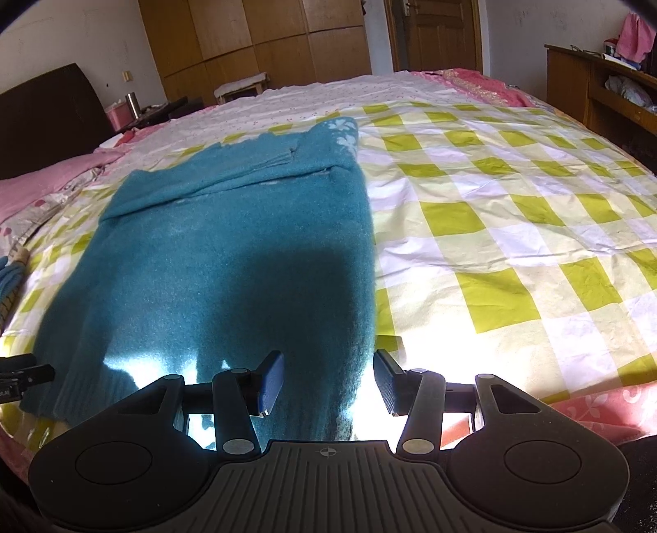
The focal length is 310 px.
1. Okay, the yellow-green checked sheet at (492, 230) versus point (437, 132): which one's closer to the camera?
the yellow-green checked sheet at (492, 230)
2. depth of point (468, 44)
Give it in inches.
79.1 in
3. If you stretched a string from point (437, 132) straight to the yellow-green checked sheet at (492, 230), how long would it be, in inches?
11.5 in
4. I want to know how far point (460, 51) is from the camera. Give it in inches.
81.0 in
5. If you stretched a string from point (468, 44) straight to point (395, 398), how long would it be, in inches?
128.9 in
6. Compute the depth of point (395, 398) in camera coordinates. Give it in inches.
3.6 in
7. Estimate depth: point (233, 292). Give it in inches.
9.9 in
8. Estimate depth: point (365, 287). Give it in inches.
9.2 in
